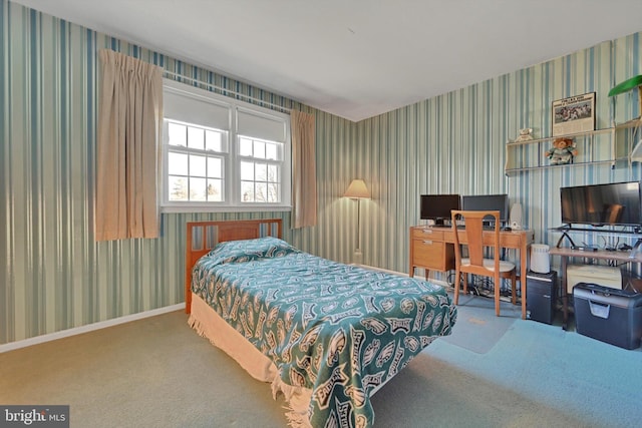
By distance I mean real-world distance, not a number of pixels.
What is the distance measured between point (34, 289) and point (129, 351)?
952mm

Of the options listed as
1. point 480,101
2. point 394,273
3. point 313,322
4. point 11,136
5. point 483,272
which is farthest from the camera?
point 394,273

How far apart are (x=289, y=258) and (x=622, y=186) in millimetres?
3060

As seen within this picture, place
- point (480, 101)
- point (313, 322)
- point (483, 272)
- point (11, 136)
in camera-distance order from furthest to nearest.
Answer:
point (480, 101) → point (483, 272) → point (11, 136) → point (313, 322)

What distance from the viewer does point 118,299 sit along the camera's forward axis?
2.49m

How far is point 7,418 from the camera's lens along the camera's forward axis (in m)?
1.38

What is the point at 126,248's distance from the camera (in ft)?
8.31

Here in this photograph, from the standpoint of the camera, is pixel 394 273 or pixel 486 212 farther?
pixel 394 273

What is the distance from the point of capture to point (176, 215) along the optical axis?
2822 mm

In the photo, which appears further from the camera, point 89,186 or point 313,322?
point 89,186

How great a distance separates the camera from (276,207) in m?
3.60

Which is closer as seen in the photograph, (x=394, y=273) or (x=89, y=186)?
(x=89, y=186)

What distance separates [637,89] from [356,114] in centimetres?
309

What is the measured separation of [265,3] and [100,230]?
2327 mm

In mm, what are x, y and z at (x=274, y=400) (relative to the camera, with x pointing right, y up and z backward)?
(-267, -1067, -1519)

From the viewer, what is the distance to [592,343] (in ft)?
6.94

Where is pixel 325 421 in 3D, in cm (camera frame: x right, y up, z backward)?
(2, -86, -110)

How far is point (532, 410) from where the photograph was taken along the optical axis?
1438 millimetres

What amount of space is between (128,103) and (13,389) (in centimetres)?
225

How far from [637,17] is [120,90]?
4.48 metres

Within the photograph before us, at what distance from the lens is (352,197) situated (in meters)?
4.40

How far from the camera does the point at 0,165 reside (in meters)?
1.97

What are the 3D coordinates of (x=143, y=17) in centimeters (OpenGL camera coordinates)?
(-146, 163, -220)
